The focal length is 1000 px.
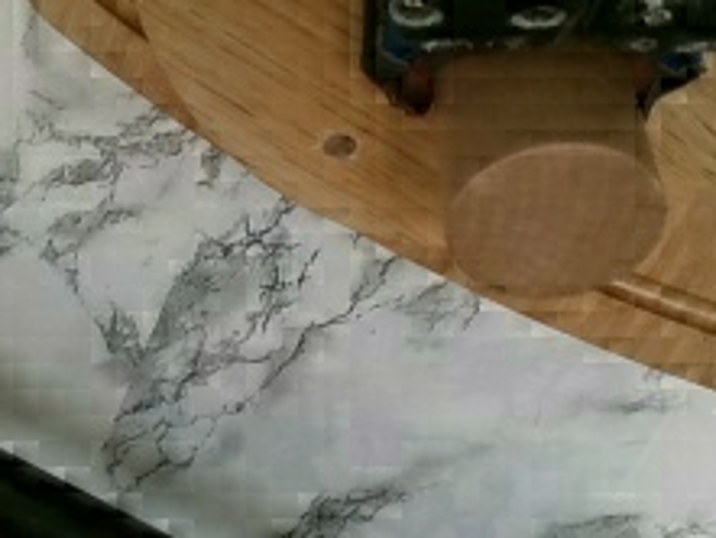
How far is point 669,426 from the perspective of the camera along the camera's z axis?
1.065 ft

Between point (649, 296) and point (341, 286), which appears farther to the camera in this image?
point (341, 286)

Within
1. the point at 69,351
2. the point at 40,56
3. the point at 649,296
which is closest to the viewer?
the point at 649,296

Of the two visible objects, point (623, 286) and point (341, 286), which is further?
point (341, 286)

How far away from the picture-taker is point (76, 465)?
362 mm

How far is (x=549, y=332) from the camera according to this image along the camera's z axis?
1.060 ft

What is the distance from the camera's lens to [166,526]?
0.363 meters

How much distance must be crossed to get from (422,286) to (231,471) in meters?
0.097

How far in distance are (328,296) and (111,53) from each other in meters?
0.103

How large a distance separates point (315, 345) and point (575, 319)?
0.087m

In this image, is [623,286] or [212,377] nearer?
[623,286]

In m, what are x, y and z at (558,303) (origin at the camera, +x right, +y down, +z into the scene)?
(0.060, 0.010, 0.303)

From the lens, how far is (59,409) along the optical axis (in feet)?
1.173

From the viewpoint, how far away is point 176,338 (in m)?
0.342

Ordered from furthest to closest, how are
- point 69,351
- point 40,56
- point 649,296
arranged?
point 69,351 → point 40,56 → point 649,296

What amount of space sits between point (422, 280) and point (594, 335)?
0.057 metres

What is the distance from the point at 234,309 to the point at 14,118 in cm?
9.7

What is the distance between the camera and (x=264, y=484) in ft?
1.157

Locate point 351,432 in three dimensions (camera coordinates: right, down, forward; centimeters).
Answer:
(-0.2, 5.6, 34.3)

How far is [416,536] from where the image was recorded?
34.9 cm

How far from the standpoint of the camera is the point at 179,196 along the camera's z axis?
32.8 centimetres

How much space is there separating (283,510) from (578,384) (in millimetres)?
113

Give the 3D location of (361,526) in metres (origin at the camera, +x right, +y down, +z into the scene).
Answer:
(0.001, 0.091, 0.352)
